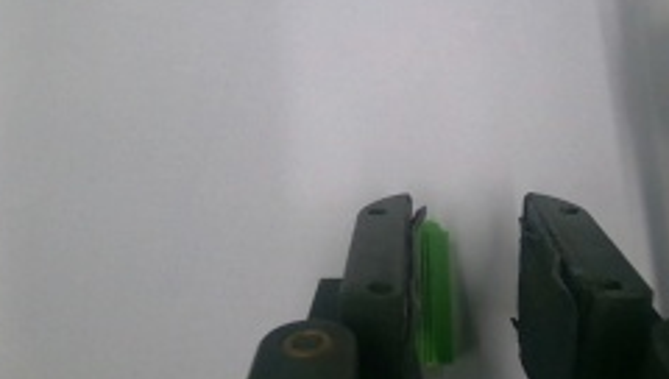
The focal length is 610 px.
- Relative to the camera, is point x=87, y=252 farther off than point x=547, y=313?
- yes
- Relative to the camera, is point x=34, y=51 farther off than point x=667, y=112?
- yes
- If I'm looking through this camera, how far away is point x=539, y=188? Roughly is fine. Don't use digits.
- eleven centimetres
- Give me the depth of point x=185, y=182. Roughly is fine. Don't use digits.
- twelve centimetres
